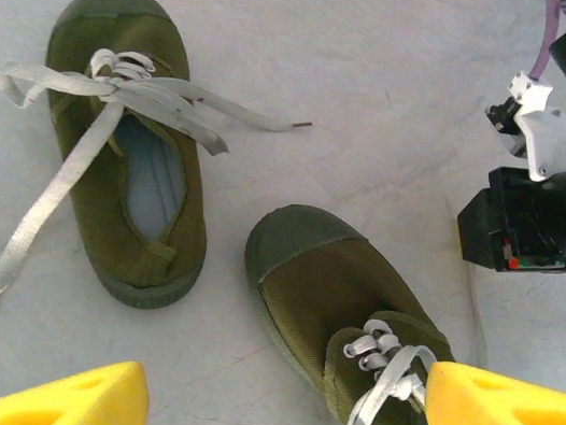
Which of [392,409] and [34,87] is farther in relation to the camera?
[34,87]

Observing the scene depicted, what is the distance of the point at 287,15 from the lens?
1.447ft

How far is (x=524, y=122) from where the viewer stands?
0.940ft

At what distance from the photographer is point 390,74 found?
44.5cm

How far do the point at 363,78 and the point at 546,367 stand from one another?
31.0 cm

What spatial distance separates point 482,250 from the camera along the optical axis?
306mm

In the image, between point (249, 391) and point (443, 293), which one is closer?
point (249, 391)

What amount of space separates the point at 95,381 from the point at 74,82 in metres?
0.214

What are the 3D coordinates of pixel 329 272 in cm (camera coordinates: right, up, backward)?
(3.1, -4.0, -27.9)

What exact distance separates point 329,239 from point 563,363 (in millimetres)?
237

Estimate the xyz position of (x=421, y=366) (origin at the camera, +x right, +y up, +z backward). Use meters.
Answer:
(0.082, -0.092, -0.248)

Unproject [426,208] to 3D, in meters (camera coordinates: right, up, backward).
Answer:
(0.129, 0.004, -0.379)

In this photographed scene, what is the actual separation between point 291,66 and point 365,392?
0.300m

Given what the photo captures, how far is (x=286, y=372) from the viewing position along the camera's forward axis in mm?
281

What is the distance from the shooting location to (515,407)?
0.070m

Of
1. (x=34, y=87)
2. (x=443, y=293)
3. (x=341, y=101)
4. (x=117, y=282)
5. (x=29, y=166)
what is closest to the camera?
(x=117, y=282)

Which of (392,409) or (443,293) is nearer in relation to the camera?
(392,409)

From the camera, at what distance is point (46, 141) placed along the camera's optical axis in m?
0.307

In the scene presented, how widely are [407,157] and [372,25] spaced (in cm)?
17.4

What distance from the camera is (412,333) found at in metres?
0.270

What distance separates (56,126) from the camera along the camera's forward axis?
278mm

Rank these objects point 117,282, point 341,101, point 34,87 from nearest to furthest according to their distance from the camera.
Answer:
1. point 117,282
2. point 34,87
3. point 341,101

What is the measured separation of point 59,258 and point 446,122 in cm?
37.5
